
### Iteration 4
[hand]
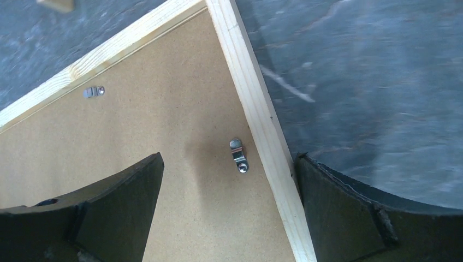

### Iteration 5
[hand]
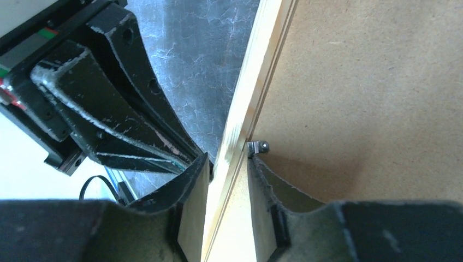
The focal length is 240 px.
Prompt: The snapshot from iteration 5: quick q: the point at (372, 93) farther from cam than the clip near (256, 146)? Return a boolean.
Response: False

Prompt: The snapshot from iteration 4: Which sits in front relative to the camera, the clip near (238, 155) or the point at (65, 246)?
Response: The point at (65, 246).

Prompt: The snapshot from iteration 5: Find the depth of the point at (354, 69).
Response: 10.5 cm.

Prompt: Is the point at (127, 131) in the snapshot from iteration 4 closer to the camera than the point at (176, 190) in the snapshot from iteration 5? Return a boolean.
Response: False

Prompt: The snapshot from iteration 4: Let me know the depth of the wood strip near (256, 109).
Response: 14.5 cm.

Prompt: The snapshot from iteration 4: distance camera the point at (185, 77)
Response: 17.2 cm.

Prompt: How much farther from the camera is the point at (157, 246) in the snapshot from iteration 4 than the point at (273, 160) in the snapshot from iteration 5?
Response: 4.5 cm.

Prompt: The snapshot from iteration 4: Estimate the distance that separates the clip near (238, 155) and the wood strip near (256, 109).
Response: 3.4 cm.

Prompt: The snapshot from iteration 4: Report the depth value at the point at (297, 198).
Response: 13.7 cm.

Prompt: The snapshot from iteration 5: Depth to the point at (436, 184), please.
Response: 9.1 cm.

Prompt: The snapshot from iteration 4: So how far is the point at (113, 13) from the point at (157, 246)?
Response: 19.8 cm.

